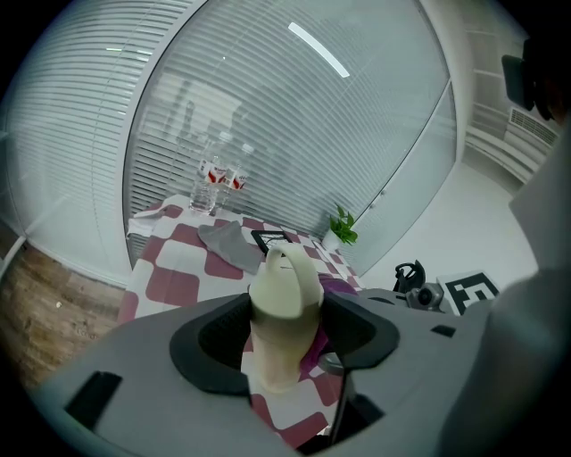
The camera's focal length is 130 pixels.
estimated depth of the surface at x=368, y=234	0.946 m
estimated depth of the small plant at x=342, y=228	0.637 m
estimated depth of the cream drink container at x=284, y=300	0.081 m
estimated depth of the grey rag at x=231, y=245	0.309 m
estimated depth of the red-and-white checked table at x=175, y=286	0.175 m
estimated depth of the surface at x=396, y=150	0.555 m
